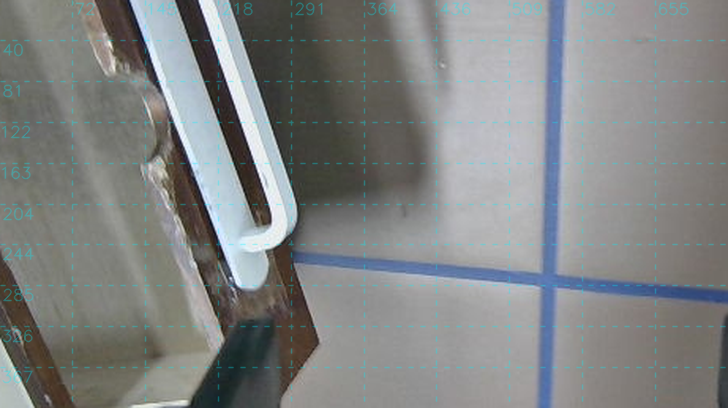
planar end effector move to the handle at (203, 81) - 12 cm to the left; 4 cm up.
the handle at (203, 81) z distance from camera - 32 cm.
